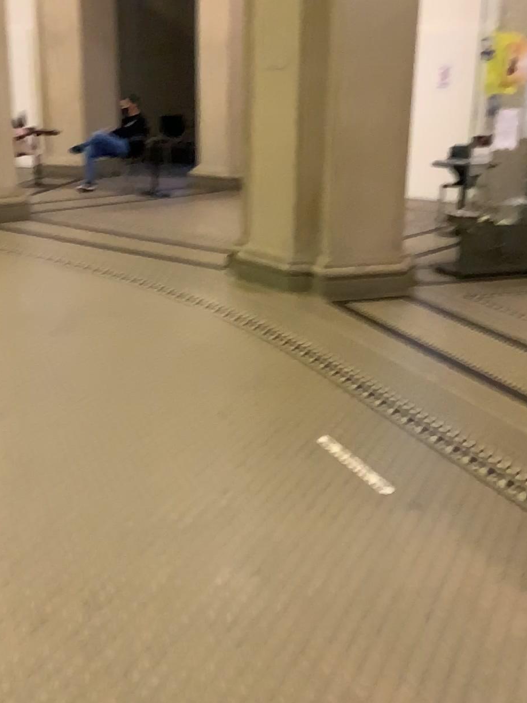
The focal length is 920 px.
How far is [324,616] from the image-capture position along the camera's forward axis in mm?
2615

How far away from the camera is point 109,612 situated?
2.61 meters

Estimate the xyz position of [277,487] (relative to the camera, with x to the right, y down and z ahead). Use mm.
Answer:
(53, 514, 3444)

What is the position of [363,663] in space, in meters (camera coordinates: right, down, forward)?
(0.26, 0.83, 2.40)

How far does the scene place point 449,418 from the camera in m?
4.15

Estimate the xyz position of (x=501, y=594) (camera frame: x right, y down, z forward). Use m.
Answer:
(0.72, 0.74, 2.75)

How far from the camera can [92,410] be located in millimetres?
4141

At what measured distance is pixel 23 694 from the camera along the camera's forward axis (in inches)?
89.2

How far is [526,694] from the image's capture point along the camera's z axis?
2.30 metres

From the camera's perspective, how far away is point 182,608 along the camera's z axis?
8.68 feet

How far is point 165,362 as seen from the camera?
15.7ft

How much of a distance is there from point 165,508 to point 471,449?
1.36m

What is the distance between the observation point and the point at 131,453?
3711 mm
